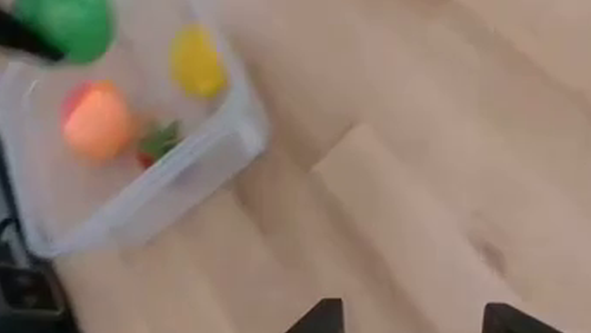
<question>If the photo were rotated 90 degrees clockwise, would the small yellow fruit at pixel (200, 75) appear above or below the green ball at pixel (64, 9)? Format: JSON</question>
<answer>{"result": "below"}</answer>
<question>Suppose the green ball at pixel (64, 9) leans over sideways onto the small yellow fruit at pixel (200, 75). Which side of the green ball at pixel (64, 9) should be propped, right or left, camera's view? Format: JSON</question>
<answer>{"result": "right"}</answer>
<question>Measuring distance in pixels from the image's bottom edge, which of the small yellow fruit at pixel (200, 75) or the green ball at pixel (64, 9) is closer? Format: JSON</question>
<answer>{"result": "the small yellow fruit"}</answer>
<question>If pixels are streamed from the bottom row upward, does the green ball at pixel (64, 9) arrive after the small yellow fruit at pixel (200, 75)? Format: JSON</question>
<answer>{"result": "yes"}</answer>
